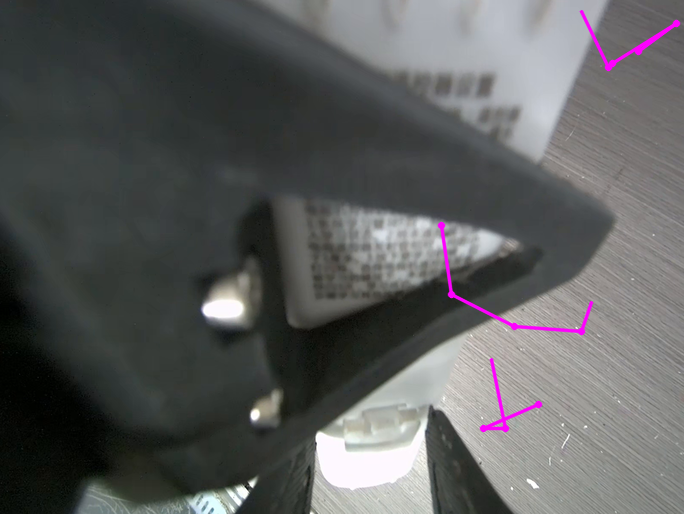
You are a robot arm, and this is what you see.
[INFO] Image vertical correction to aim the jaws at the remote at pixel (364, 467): down
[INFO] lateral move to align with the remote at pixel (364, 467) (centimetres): 0.3 left
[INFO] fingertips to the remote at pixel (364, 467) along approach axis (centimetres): 0.6
